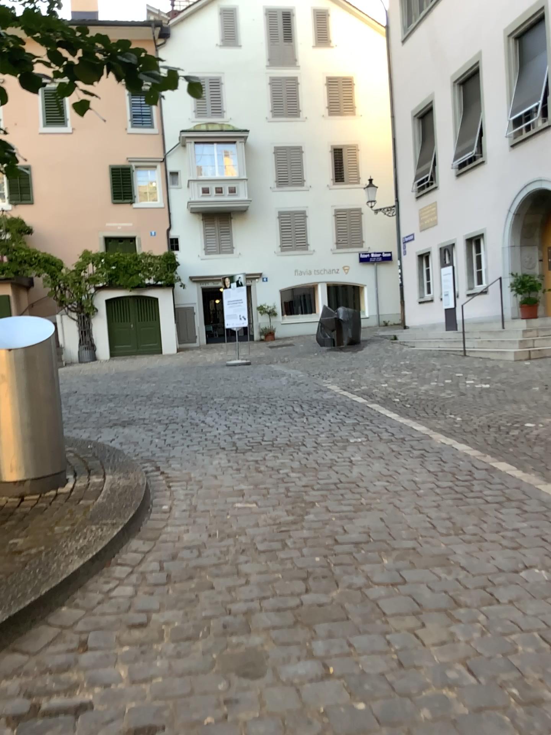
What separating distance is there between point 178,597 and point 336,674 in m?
0.87

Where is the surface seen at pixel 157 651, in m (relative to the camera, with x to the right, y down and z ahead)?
(-0.43, 1.09, 2.27)

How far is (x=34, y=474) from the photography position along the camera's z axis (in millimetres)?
4008

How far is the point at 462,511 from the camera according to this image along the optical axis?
3.79 meters

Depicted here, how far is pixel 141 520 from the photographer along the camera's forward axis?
3.58 meters

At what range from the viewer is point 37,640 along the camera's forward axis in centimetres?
232

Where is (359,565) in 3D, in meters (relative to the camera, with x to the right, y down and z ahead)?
(0.42, 1.02, 3.01)

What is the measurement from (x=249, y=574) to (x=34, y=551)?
1.08m

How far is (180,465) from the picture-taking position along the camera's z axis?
15.8 feet

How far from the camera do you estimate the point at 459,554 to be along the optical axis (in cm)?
315

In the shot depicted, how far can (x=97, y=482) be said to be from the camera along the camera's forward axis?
417 centimetres

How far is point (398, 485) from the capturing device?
14.2ft

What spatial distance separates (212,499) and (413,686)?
2.16 m

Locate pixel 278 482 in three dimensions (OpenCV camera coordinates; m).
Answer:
(0.03, 0.89, 4.39)

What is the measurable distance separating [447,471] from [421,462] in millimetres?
284

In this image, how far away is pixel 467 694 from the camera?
2014 mm

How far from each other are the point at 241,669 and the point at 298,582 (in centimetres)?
71
